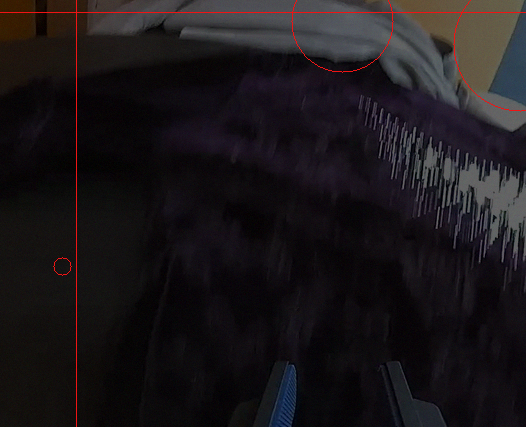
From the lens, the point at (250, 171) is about 21.0 centimeters away.
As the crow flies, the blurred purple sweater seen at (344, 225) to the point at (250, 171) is 6.1 centimeters.
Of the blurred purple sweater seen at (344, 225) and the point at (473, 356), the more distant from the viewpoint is the blurred purple sweater seen at (344, 225).
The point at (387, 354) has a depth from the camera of 13.8 centimeters.
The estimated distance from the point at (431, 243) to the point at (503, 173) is 12.3 centimeters.
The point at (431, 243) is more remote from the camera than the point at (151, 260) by 2.6 centimeters.
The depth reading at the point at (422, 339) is 14.4 centimeters.
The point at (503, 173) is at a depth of 24.6 centimeters.
